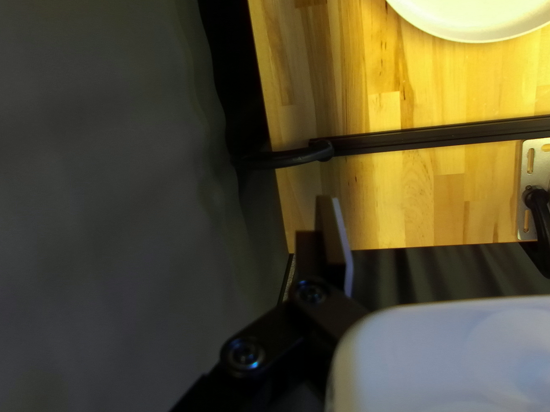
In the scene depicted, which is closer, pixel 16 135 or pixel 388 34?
pixel 16 135

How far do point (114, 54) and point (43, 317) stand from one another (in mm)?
240

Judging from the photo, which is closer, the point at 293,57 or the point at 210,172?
the point at 293,57

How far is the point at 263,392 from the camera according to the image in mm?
91

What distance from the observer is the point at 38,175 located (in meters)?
0.303

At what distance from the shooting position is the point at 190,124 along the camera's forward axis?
0.528m

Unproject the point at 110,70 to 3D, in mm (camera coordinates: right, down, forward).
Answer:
(-149, -123, 389)

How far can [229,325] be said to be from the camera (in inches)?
22.90

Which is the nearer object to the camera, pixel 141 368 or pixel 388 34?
pixel 141 368

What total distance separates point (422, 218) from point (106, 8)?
41.6 centimetres

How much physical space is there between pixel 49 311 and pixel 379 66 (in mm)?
392

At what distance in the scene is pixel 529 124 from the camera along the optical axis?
0.459 metres

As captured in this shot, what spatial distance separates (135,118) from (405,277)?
0.392m

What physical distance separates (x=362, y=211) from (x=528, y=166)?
196mm

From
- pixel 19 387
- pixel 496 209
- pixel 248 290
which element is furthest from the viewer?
pixel 248 290

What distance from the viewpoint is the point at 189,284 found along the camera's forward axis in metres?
0.492

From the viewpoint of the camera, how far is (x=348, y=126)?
49.8 centimetres

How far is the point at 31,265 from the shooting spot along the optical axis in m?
0.290

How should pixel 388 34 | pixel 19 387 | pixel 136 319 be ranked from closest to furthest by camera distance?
1. pixel 19 387
2. pixel 136 319
3. pixel 388 34

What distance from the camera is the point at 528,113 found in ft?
1.504

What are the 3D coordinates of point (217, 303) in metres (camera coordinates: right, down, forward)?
(-0.075, 0.127, 0.553)

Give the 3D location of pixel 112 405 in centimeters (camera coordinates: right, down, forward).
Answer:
(-13.4, 16.5, 35.0)

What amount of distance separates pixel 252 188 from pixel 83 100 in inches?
13.07
